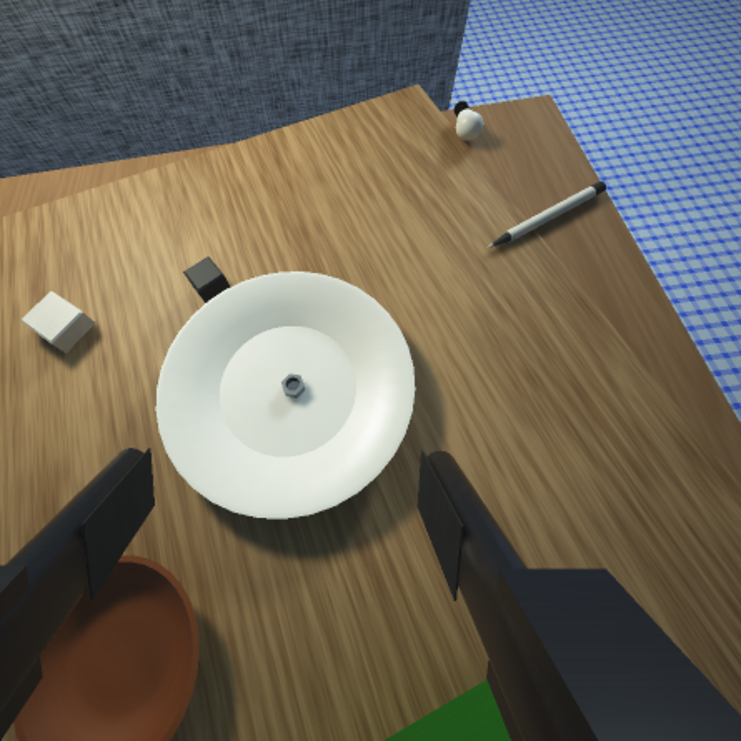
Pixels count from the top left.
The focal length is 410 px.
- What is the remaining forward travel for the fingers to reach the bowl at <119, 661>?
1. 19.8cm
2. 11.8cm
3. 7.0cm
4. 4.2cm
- 4.
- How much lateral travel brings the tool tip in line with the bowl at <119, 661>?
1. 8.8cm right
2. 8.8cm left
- 2.
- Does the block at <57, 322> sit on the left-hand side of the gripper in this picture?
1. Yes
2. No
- 1.
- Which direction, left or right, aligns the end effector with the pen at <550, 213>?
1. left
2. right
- 2.
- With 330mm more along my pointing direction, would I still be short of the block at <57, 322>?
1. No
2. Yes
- 1.
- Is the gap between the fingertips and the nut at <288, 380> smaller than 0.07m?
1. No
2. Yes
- 1.
